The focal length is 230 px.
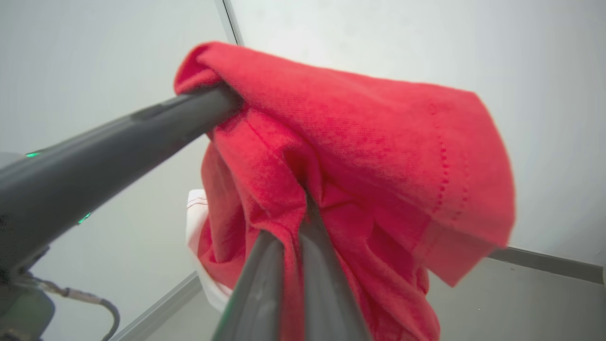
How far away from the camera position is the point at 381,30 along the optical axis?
1.599 ft

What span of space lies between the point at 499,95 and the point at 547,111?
0.263ft

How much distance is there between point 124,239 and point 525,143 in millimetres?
930

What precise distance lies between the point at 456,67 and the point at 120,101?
0.74 meters

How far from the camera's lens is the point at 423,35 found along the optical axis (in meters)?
0.45

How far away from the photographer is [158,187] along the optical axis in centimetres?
62.2

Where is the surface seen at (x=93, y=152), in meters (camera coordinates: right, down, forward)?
(-0.059, -0.010, 0.062)

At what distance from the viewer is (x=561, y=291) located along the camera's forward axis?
0.48 meters

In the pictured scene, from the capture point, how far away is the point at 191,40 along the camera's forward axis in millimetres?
621

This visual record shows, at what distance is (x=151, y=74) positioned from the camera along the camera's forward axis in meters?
0.57

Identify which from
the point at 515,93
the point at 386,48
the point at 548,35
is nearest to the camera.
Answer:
the point at 548,35

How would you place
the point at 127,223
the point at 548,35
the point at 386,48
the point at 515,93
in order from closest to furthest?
the point at 548,35, the point at 515,93, the point at 386,48, the point at 127,223

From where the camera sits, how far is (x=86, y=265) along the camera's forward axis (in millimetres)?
532

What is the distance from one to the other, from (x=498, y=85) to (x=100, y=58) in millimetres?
821

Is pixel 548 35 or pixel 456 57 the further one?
pixel 456 57

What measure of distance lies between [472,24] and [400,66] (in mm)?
139

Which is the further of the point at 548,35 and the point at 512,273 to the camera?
the point at 512,273

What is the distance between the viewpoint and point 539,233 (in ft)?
1.62

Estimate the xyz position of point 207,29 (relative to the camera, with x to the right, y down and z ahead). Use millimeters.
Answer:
(-281, -456, 649)

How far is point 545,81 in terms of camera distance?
37.1cm

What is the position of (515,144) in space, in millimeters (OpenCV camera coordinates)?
(414, -86, 443)

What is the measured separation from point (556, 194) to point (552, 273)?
220 mm

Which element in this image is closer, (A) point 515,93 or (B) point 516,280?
(A) point 515,93
